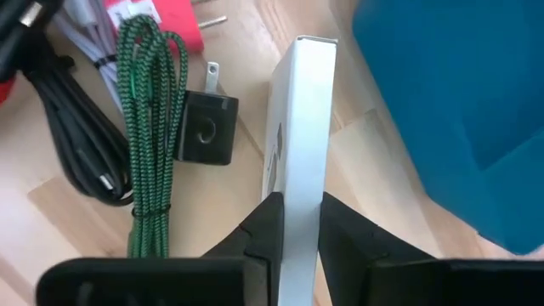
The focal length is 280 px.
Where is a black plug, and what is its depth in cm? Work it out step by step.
Position in the image: (205, 144)
Edge pixels: (202, 164), (215, 63)
Apparent size = √((215 − 202)² + (164 − 63)²) = 102 px
Physical size ≈ 5.5 cm
Depth = focal length × physical size / apparent size = 280 × 5.5 / 102 = 15.1 cm
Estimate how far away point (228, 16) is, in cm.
16.9
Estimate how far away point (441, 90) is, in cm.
13.3
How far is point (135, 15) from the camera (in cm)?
12.6
